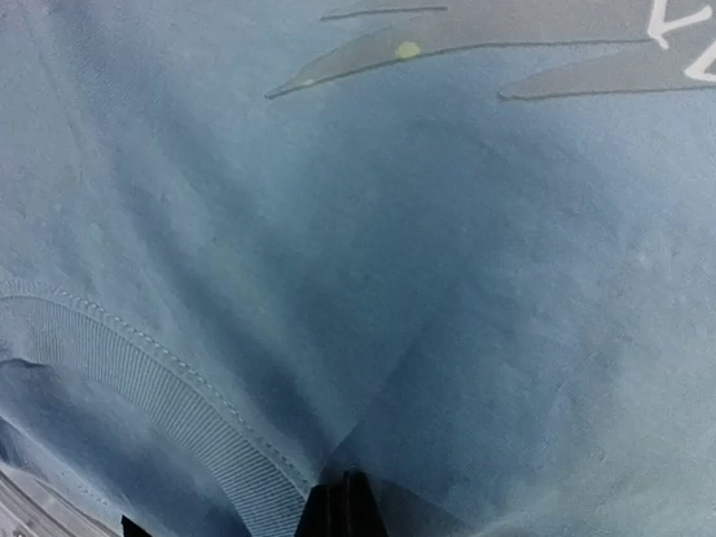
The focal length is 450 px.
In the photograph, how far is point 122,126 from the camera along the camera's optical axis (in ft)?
0.278

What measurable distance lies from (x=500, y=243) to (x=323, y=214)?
32 mm

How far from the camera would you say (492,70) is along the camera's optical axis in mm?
68

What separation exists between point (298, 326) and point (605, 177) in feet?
0.209

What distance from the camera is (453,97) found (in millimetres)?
70

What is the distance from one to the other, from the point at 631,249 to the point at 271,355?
0.240ft

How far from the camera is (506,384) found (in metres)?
0.079

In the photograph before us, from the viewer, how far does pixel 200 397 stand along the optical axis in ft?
0.318

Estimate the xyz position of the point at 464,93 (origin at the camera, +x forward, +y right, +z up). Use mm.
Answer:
(70, 18, 29)

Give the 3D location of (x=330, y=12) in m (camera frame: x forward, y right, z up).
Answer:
(0.070, -0.004, 0.045)

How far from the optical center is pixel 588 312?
0.243 ft

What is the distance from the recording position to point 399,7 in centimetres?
6.7

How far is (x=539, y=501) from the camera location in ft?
0.270

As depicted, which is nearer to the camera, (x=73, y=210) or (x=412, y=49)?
(x=412, y=49)

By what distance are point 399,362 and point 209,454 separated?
55 mm

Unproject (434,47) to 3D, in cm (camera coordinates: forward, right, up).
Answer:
(6.8, 1.3, 3.7)

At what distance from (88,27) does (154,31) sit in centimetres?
2.1

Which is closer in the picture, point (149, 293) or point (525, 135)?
point (525, 135)

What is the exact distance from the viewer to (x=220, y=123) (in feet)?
0.261

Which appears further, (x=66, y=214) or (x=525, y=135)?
(x=66, y=214)

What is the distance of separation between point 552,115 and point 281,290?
0.059 m
